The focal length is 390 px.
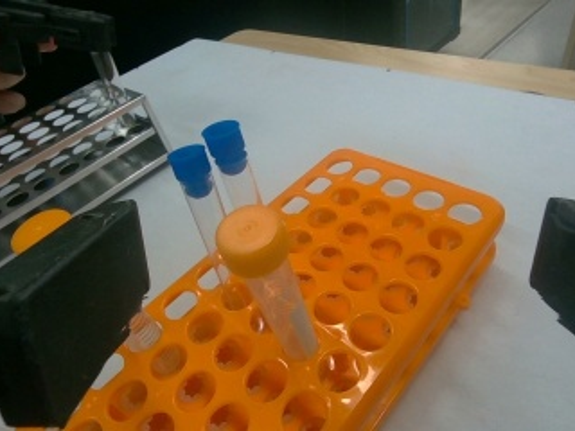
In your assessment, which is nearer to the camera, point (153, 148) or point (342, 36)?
point (153, 148)

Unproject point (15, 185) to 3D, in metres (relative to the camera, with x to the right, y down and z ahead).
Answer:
(-0.227, -0.025, 0.337)

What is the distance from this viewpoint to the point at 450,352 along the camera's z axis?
204 millimetres

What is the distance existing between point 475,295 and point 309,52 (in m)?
0.476

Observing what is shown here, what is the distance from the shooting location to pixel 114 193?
375 millimetres

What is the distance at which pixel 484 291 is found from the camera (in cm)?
22.5

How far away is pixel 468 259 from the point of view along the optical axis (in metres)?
0.189

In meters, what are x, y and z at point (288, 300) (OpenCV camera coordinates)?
(0.001, 0.029, 0.135)

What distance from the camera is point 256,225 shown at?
11.6cm

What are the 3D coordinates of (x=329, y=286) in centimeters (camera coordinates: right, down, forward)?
(2.1, 3.5, 19.4)

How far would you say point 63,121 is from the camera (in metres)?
0.355

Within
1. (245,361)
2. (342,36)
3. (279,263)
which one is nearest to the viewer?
(279,263)

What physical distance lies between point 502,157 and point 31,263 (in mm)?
329

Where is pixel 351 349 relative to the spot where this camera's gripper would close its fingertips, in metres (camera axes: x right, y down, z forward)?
(0.012, 0.049, 0.056)

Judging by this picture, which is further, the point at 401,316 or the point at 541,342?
the point at 541,342

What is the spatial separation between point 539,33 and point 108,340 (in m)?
2.515

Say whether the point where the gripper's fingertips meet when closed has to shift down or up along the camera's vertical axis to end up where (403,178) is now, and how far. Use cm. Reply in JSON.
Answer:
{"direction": "up", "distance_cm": 3.2}

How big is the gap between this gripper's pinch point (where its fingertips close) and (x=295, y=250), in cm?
11.0

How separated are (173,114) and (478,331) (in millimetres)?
418

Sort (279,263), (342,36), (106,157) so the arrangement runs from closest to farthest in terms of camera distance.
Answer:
(279,263) < (106,157) < (342,36)

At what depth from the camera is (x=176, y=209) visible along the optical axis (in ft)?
1.142

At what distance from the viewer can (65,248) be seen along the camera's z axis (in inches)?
2.70

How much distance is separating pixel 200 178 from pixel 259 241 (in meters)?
0.066

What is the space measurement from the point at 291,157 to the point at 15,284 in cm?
32.0

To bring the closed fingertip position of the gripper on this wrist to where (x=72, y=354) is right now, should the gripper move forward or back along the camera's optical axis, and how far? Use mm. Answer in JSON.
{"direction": "back", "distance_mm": 45}

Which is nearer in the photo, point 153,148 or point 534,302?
point 534,302

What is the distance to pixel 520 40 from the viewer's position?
192.6cm
